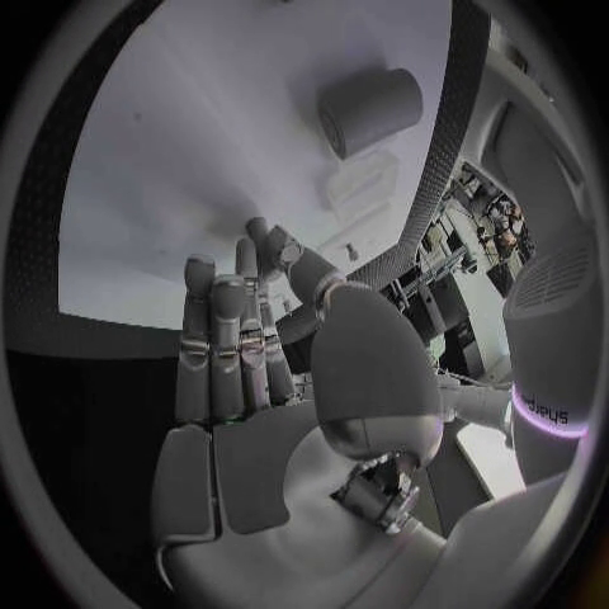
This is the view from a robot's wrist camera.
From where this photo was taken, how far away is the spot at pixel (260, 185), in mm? 107 millimeters
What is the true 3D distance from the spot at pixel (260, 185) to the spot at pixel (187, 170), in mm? 51 millimeters
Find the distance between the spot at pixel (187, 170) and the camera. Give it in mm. 71 millimeters
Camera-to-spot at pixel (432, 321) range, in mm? 1081 millimeters
